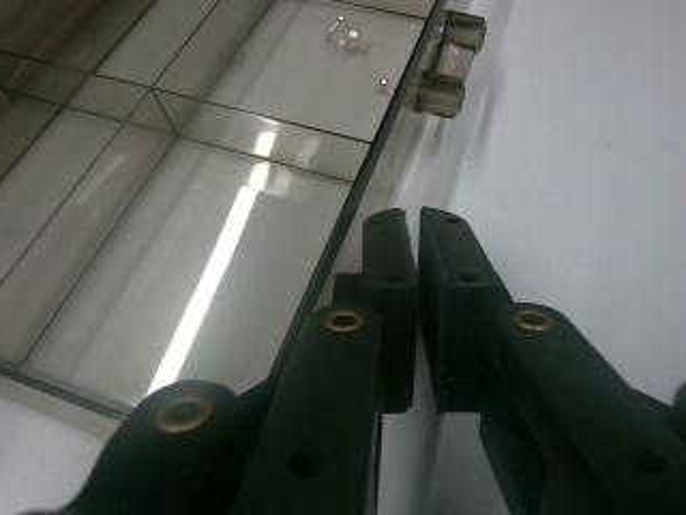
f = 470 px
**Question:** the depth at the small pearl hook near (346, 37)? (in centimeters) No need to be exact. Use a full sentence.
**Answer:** The camera depth at the small pearl hook near (346, 37) is 16 cm.

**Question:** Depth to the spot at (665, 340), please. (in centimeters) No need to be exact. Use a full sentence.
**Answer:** Along the camera's viewing axis, the spot at (665, 340) is 10 cm out.

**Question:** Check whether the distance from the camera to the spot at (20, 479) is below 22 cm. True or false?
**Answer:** True

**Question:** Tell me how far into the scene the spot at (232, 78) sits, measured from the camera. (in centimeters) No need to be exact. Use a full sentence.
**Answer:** The spot at (232, 78) has a depth from the camera of 15 cm.

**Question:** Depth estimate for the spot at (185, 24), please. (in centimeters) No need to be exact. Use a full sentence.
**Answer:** The z-distance from the camera to the spot at (185, 24) is 17 cm.

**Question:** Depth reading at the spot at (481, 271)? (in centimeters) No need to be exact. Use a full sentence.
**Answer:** The range from the camera to the spot at (481, 271) is 8 cm.

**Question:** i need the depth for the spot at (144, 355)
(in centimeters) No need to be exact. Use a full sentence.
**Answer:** The distance between the lens and the spot at (144, 355) is 11 cm.

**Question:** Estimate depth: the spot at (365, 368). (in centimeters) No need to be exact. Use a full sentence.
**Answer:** From the lens, the spot at (365, 368) is about 6 cm away.

